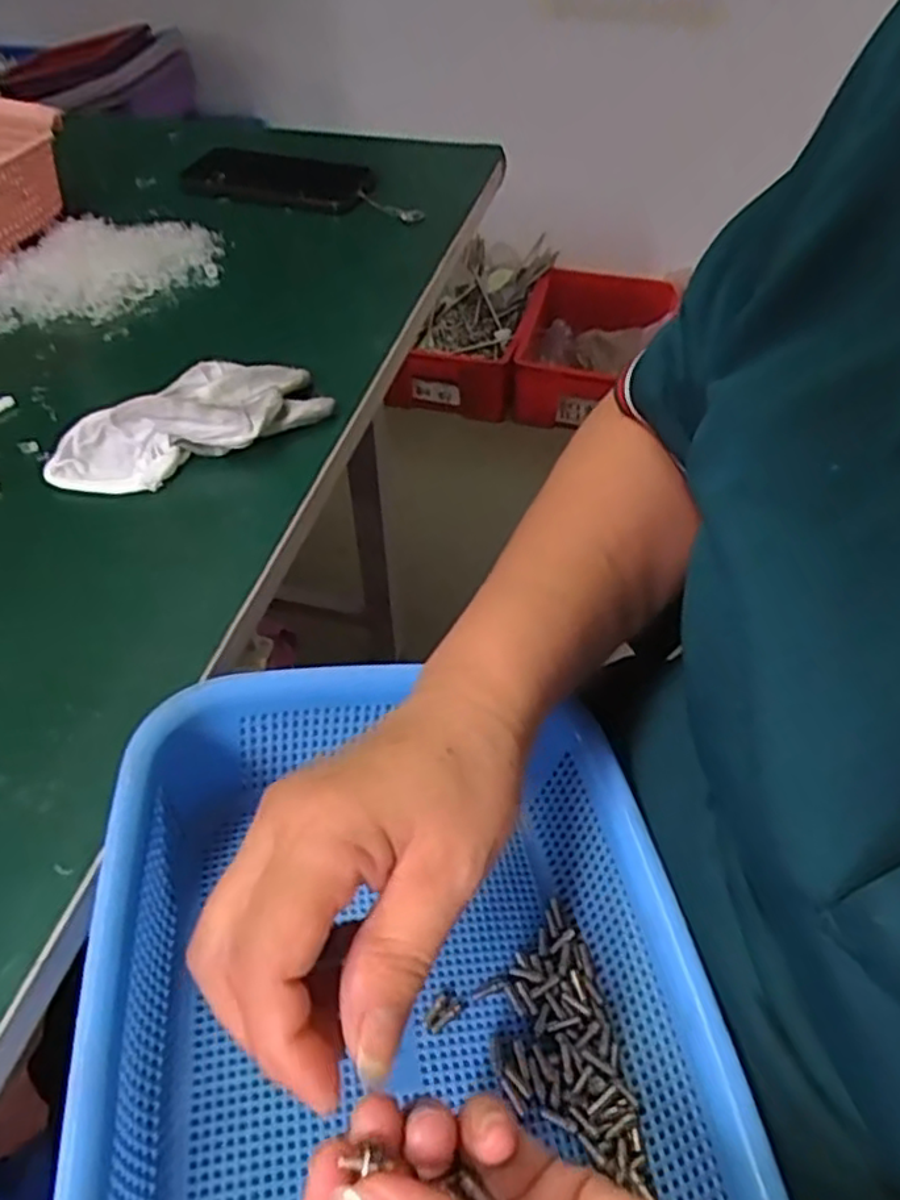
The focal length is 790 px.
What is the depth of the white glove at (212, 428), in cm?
45.1
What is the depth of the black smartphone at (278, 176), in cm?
67.7
